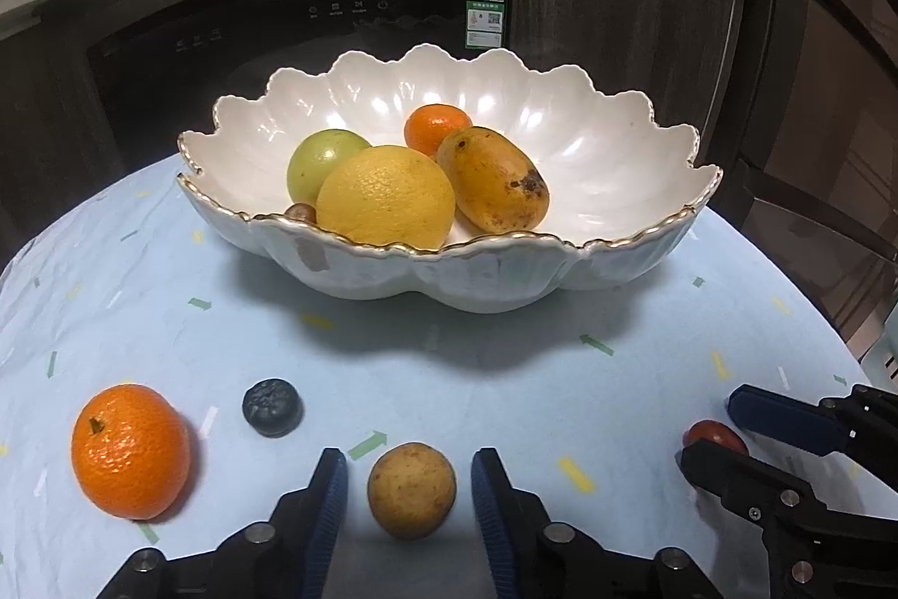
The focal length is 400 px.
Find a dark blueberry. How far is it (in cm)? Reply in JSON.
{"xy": [273, 407], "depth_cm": 13.1}
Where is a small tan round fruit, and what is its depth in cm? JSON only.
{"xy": [411, 490], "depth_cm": 10.3}
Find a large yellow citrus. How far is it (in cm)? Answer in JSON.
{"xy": [384, 195], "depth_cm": 13.2}
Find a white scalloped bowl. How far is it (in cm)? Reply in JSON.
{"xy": [639, 240], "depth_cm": 10.2}
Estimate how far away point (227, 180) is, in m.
0.168
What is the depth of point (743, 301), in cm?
16.6
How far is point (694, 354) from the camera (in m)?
0.148
